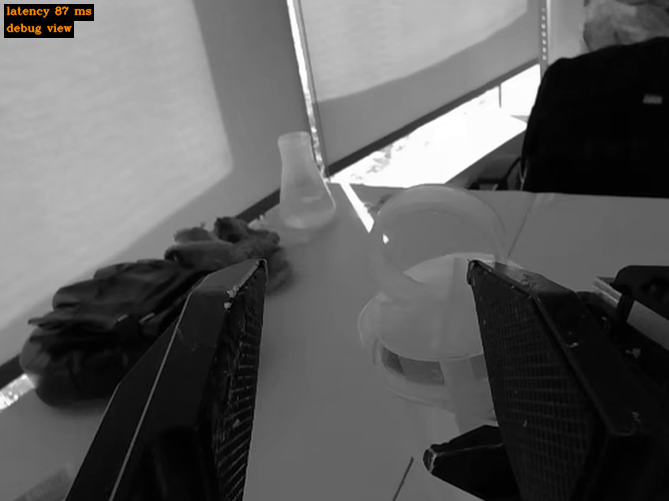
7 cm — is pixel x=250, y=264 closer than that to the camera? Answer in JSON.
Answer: {"value": false}
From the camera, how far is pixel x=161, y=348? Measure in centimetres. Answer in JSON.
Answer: {"value_cm": 6.8}
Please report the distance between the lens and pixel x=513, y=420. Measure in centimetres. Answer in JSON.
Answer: {"value_cm": 8.9}
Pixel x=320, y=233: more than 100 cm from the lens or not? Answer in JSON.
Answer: {"value": false}
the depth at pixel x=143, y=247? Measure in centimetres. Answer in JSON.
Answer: {"value_cm": 86.6}
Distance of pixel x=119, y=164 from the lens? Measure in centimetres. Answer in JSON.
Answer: {"value_cm": 80.3}
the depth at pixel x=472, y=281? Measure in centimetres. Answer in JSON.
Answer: {"value_cm": 12.9}
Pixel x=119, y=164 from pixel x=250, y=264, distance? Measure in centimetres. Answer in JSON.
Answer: {"value_cm": 79.5}
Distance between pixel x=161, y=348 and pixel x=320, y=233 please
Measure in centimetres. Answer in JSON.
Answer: {"value_cm": 67.4}
